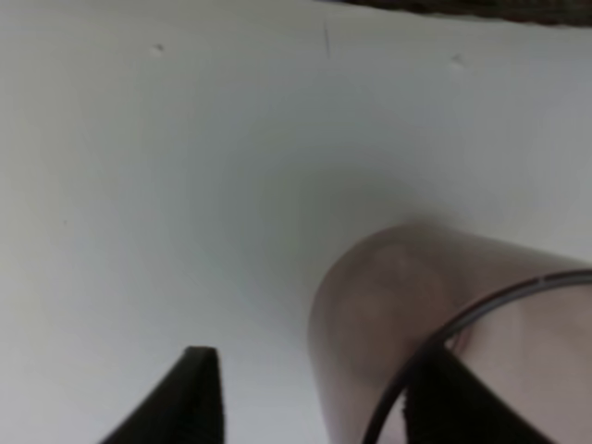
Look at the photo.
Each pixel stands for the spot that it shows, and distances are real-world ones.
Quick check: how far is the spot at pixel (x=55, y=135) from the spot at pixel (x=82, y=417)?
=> Around 8.7 cm
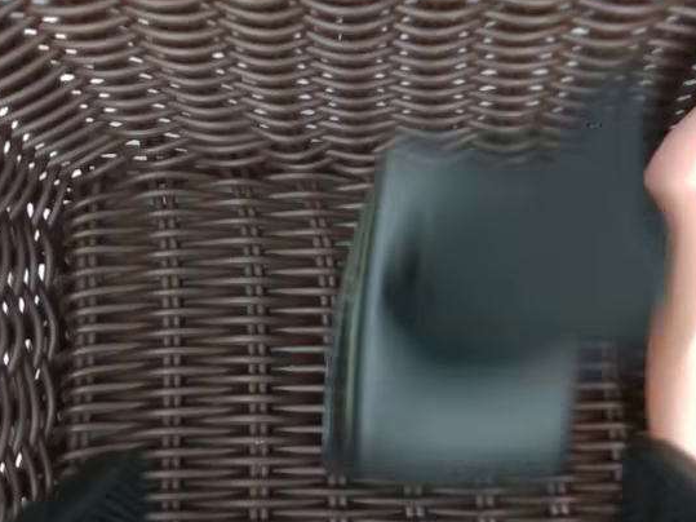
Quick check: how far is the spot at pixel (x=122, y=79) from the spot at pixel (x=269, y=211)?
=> Around 5.4 cm
